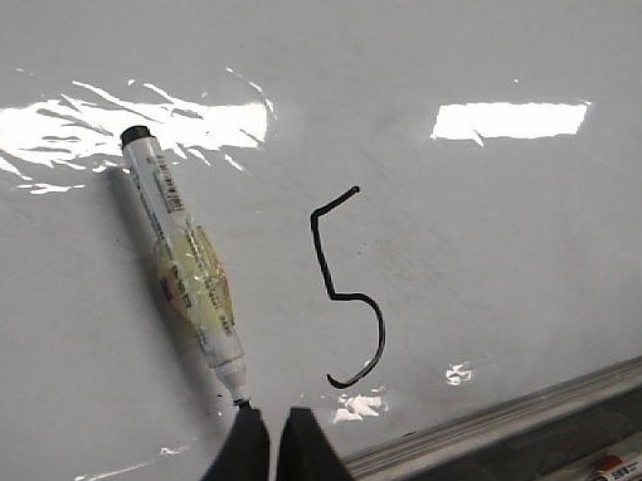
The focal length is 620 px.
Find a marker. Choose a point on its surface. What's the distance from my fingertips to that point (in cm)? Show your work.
Where the fingertips would meet: at (275, 453), depth ≈ 11.6 cm
Marker: at (191, 276), depth ≈ 24.2 cm
Ahead = object depth - fingertip depth = 24.2 - 11.6 = 12.6 cm
Right of the fingertips ≈ -3.3 cm
Down from the fingertips ≈ -3.3 cm
Total distance = √(ahead² + right² + down²) = √(12.6² + (-3.3)² + (-3.3)²) = 13.4 cm
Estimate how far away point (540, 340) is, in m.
0.368
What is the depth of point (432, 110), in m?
0.366
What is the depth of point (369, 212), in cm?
32.5
